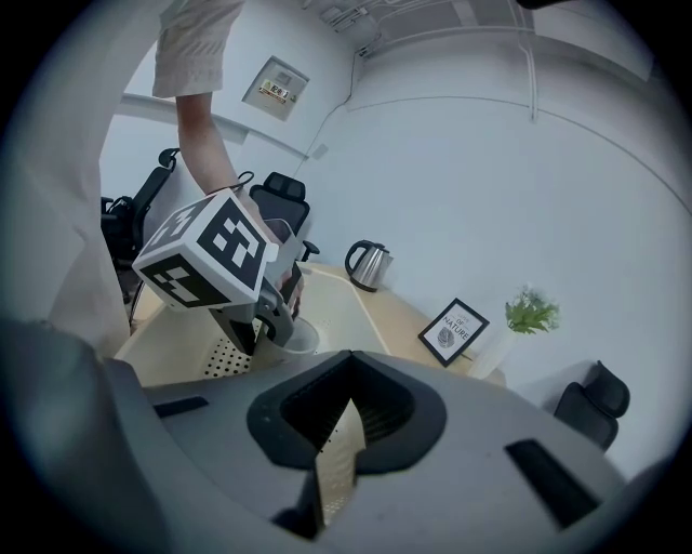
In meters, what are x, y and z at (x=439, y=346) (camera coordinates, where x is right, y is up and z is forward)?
(0.313, -0.253, 0.492)

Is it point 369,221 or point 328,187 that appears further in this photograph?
point 328,187

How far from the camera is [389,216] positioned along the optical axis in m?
1.01

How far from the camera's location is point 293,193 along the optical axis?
1313mm

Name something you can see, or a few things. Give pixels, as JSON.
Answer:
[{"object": "small plant", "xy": [527, 313]}]

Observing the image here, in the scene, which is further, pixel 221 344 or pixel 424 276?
pixel 424 276

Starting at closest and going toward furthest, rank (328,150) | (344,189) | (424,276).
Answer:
(424,276), (344,189), (328,150)

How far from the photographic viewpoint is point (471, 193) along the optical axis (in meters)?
0.70

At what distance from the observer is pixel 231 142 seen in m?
1.12

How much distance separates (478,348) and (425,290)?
40.7 centimetres

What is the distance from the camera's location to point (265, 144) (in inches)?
50.79

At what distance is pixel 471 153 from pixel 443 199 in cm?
34.7

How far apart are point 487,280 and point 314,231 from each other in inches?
52.10

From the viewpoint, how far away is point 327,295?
372 millimetres

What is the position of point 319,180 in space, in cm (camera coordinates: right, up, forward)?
(-28.5, 91.8, 147.3)

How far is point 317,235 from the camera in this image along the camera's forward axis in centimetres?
140.3

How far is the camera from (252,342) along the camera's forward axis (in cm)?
18.6

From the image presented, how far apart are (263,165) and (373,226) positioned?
1.35 meters
